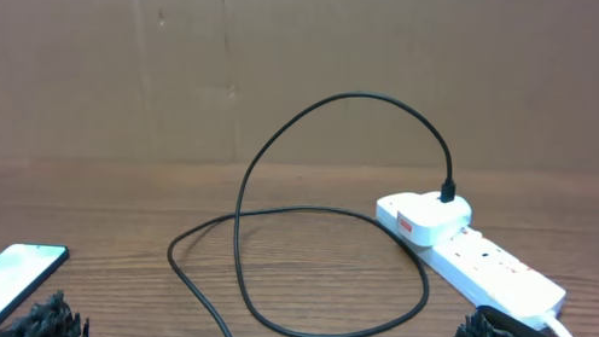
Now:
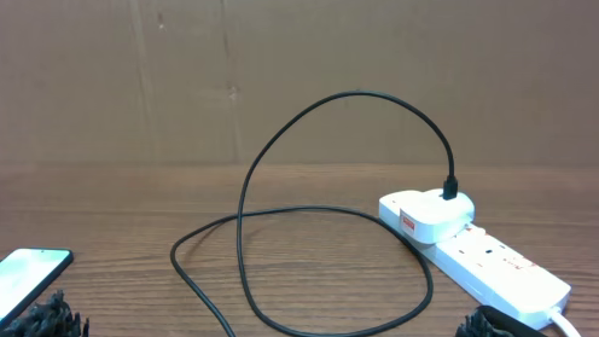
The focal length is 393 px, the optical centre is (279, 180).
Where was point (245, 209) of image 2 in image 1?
[243, 208]
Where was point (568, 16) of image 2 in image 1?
[567, 22]
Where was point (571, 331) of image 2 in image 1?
[566, 335]
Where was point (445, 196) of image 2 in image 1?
[442, 199]
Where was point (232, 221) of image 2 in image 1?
[229, 220]
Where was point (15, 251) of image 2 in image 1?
[10, 247]
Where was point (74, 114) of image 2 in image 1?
[72, 110]
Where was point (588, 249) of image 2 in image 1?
[583, 254]
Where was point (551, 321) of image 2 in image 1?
[545, 326]
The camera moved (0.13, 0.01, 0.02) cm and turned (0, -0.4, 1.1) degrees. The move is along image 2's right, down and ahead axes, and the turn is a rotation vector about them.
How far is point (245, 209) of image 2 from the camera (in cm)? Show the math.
In image 1: (243, 208)
Lens distortion: small
Corrected for the turn = (243, 208) rotated by (0, 0.4, -1.1) degrees = (246, 209)
Parallax in x = 246 - 245 = 1 px, too small to triangulate
Depth: about 51.6 cm
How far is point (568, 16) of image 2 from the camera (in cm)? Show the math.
In image 1: (567, 22)
Lens distortion: small
Corrected for the turn = (567, 22) rotated by (0, 0.4, -1.1) degrees = (568, 16)
Parallax in x = 568 - 568 = 0 px, too small to triangulate
Depth: about 50.4 cm
